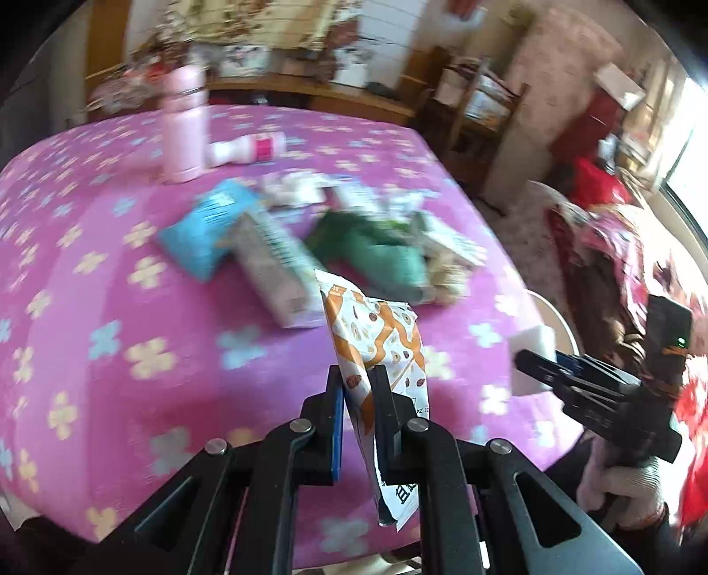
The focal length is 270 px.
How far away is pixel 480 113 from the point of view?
111.0cm

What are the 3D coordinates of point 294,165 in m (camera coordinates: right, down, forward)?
(-0.094, -0.225, 0.393)

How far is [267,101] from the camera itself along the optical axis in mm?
1092

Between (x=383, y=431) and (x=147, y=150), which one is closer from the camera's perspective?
(x=383, y=431)

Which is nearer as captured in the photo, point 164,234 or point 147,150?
point 164,234

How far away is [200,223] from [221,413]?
0.589 feet

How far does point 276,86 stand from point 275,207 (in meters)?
1.18

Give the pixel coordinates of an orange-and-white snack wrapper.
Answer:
[376, 336]

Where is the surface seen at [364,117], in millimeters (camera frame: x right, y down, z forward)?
(60, -1002, 1210)

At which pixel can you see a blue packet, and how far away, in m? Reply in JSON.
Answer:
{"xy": [208, 235], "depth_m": 0.230}

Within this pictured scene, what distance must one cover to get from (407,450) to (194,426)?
165 mm

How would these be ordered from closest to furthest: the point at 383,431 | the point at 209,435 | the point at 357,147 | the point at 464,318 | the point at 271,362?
the point at 383,431, the point at 209,435, the point at 271,362, the point at 464,318, the point at 357,147

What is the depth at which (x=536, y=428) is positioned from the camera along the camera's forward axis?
0.24 m

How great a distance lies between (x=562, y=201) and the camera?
715mm

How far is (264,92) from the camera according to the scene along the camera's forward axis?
1035 millimetres

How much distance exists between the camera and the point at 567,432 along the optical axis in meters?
0.24

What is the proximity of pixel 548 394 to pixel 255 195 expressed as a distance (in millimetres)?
443

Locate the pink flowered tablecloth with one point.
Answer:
(111, 310)

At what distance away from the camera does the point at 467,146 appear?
1.33 meters

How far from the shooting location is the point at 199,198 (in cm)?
29.1
